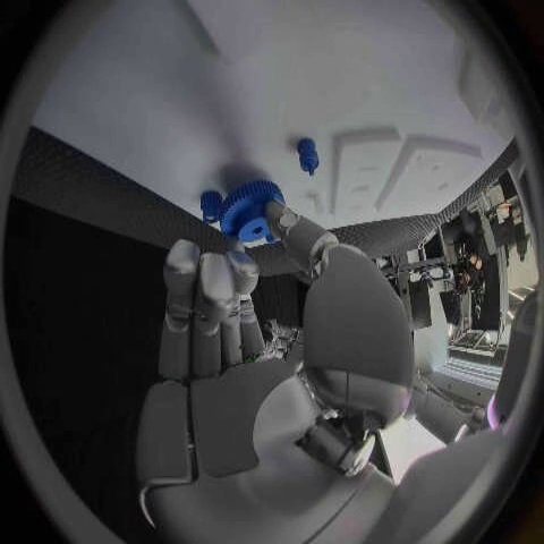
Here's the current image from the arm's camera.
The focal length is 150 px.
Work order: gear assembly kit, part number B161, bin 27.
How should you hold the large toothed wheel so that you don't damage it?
Grip it gently but firmly between the thumb and fingers, without squeezing hard enough to bend or chip its teeth.
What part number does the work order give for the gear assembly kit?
The work order gives part number B161.
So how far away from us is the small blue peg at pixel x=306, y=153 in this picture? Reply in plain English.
The small blue peg at pixel x=306, y=153 sits 8.9 cm from the camera.
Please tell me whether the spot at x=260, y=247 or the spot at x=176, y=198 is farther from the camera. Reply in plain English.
When the spot at x=260, y=247 and the spot at x=176, y=198 are compared by camera distance, the farther is the spot at x=260, y=247.
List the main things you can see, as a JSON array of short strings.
["grey robotic hand", "large blue toothed gear", "small blue parts", "pale work surface", "dark textured edge", "equipment in the background"]
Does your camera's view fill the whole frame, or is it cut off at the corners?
It's cut off at the corners, where a dark circular border surrounds the wide-angle view.
